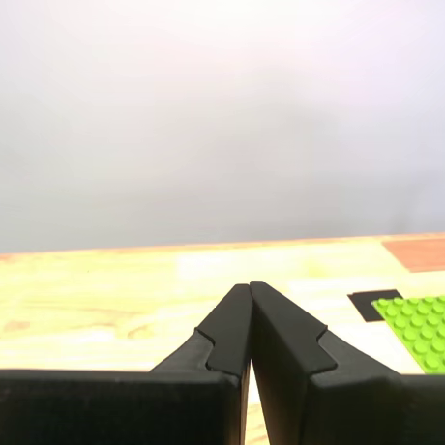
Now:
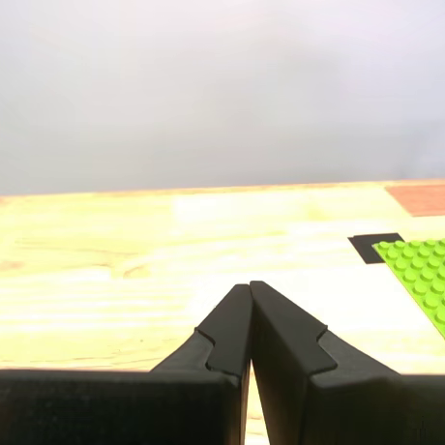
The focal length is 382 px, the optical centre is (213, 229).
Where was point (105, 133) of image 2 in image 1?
[111, 187]
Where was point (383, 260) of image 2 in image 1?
[382, 318]
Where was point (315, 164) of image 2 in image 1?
[315, 214]
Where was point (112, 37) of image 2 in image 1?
[119, 98]
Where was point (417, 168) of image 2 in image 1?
[415, 217]
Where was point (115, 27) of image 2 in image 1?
[122, 89]
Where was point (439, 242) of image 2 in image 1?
[437, 299]
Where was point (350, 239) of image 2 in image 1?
[350, 296]
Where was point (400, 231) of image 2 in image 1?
[399, 288]
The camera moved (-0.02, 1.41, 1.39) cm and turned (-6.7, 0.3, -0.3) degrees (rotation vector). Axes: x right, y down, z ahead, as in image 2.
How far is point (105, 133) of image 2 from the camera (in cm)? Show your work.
In image 1: (111, 187)
Lens distortion: small
Without the rotation = (111, 187) rotated by (6.7, -0.3, 0.3) degrees = (107, 140)
Disparity in y = 140 - 133 = 7 px, too small to triangulate
Depth: about 95.5 cm
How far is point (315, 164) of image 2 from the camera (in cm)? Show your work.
In image 1: (315, 214)
Lens distortion: small
Without the rotation = (315, 214) rotated by (6.7, -0.3, 0.3) degrees = (314, 169)
Disparity in y = 169 - 164 = 5 px, too small to triangulate
Depth: about 106.2 cm
